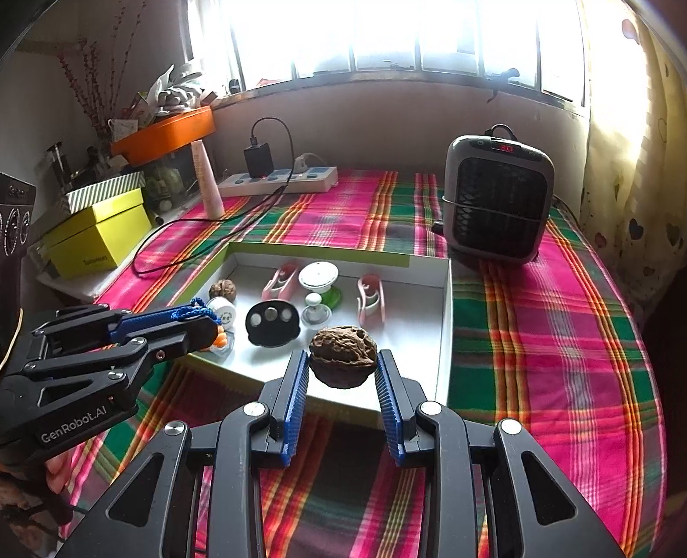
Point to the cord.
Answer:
(194, 312)

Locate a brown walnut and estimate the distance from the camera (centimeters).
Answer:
(341, 346), 10.8 centimeters

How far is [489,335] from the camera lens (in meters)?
0.204

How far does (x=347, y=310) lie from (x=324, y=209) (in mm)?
215

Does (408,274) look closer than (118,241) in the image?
Yes

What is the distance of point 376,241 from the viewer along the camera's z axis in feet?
1.065

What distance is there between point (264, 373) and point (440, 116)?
1.845ft

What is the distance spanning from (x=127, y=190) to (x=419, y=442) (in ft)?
2.026

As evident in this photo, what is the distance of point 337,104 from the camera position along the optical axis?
50.5 cm

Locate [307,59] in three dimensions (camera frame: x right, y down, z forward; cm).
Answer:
(-8.1, -51.0, 46.9)

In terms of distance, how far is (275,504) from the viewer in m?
0.121

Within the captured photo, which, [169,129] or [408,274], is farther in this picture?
[169,129]

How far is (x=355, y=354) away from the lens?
0.106 m

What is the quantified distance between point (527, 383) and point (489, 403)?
40 mm

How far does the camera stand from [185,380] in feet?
0.643

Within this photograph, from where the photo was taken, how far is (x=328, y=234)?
0.346m

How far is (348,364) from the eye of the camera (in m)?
0.105

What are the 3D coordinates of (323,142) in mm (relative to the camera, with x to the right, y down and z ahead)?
(-44, -315, 564)

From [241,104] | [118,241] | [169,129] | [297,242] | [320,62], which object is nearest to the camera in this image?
[297,242]
